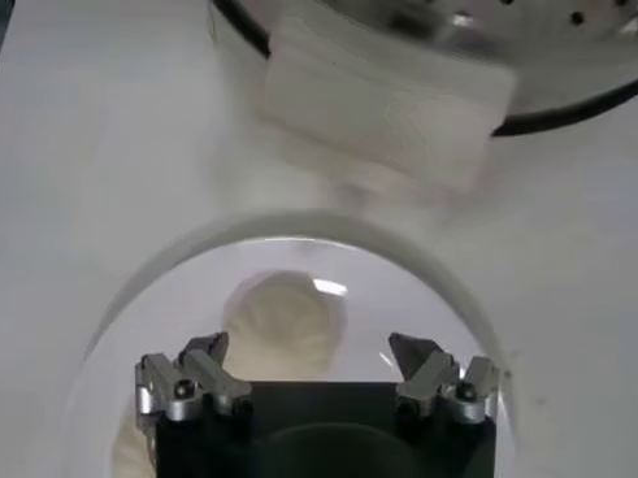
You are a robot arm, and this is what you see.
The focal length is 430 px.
1. Next: the spot at pixel (589, 130) or the spot at pixel (282, 240), which is closer to the camera?
Weighing the spot at pixel (589, 130) against the spot at pixel (282, 240) for camera distance, the nearer is the spot at pixel (282, 240).
2. I'm wondering how far the spot at pixel (268, 304) is from the spot at pixel (282, 240).
Measured point to point, the spot at pixel (282, 240) and the spot at pixel (268, 304) are 4.8 cm apart.
3. What's the range from the camera to the spot at pixel (268, 304)?
Relative to the camera, the spot at pixel (268, 304) sits at a depth of 31.5 cm.
